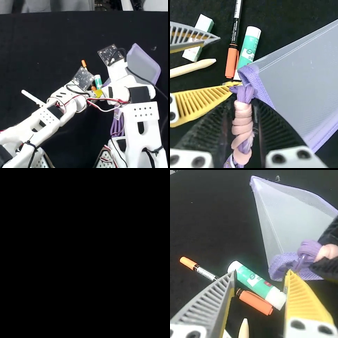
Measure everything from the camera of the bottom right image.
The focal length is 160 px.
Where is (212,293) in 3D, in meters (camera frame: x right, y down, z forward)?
(-0.027, 0.026, 0.105)

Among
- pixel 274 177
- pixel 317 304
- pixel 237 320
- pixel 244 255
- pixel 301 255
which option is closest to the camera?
pixel 317 304

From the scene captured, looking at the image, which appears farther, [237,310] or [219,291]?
[237,310]

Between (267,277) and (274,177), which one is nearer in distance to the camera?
(267,277)

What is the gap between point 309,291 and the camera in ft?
0.338

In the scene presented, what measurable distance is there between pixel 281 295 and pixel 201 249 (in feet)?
0.473

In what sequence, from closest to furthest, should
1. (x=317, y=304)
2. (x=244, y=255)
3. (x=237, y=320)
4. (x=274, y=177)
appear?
(x=317, y=304) < (x=237, y=320) < (x=244, y=255) < (x=274, y=177)

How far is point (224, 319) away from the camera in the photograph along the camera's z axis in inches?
3.91

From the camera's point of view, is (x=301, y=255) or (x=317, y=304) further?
(x=301, y=255)

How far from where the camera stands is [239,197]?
33.9cm

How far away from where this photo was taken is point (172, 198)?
1.106 ft

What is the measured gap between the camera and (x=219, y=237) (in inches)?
10.70

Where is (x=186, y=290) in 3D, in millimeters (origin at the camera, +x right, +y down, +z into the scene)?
(-90, 50, 214)

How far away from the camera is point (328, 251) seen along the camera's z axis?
95 millimetres

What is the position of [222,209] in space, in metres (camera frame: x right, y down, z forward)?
(-0.062, -0.089, 0.316)

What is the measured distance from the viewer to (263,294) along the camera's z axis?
197mm

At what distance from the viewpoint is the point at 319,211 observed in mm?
288

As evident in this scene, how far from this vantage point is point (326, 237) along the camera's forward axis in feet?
0.322

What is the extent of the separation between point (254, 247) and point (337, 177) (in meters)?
0.290

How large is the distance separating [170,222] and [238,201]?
0.137 metres

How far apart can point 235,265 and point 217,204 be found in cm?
16.8

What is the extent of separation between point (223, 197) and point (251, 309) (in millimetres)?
242

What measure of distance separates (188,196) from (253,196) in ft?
0.454
